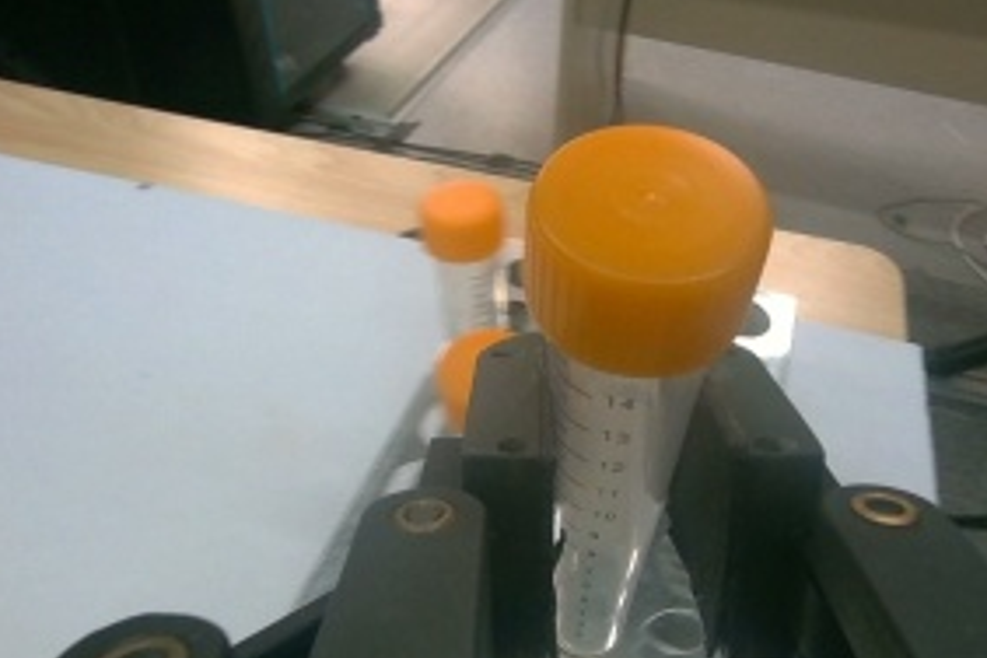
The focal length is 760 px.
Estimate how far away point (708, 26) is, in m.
1.331
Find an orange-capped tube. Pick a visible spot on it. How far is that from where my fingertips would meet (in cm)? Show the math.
Where the fingertips would meet: pixel (615, 450), depth ≈ 11.2 cm
Orange-capped tube: pixel (460, 211), depth ≈ 18.1 cm
Ahead = object depth − fingertip depth = 18.1 − 11.2 = 6.9 cm
Right of the fingertips ≈ -3.1 cm
Down from the fingertips ≈ -5.3 cm
Distance = √(ahead² + right² + down²) = √(6.9² + (-3.1)² + (-5.3)²) = 9.2 cm
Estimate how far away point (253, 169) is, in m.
0.453
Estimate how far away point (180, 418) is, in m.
0.298
